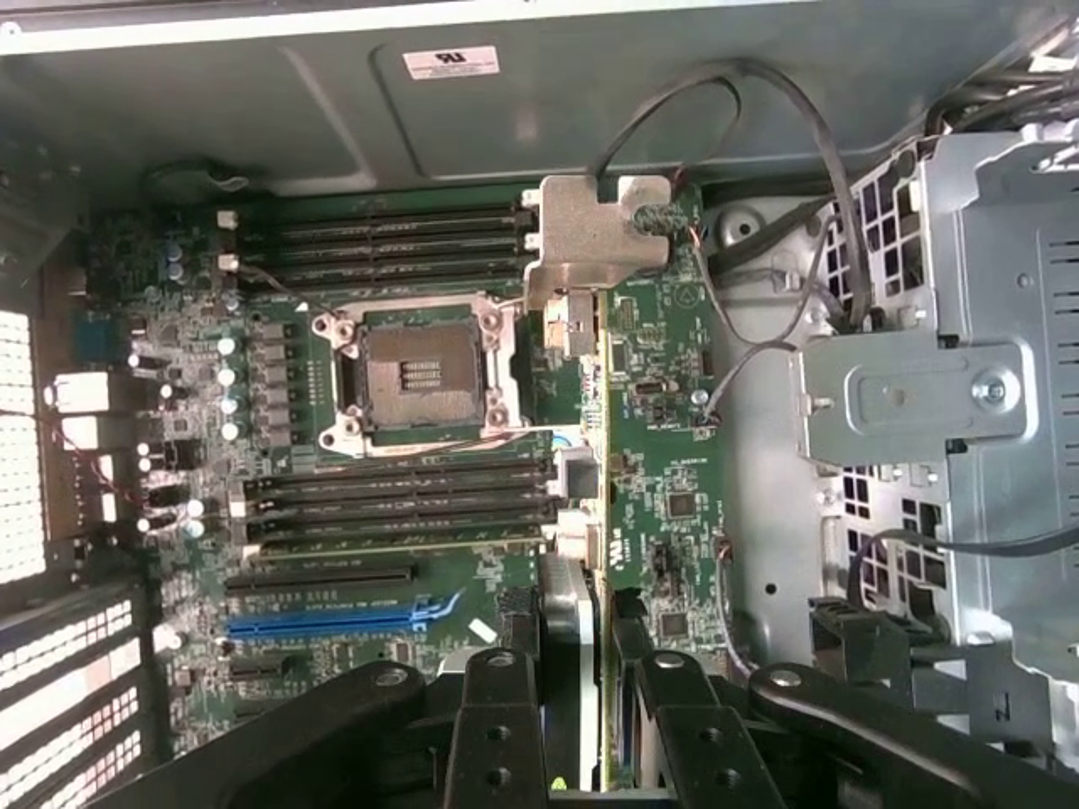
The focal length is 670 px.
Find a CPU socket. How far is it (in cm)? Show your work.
Position in the image: (422, 363)
Edge pixels: (332, 380), (509, 370)
Size in pixels = sqrt((509 - 332)^2 + (380 - 370)^2) = 177 px
True size: about 8.5 cm
Depth = focal length * true size / size in pixels = 670 * 8.5 / 177 = 32.2 cm
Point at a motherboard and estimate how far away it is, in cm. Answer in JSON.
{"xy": [365, 442], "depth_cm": 32.1}
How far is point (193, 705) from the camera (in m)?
0.322
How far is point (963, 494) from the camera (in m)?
0.248
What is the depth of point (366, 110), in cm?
24.7
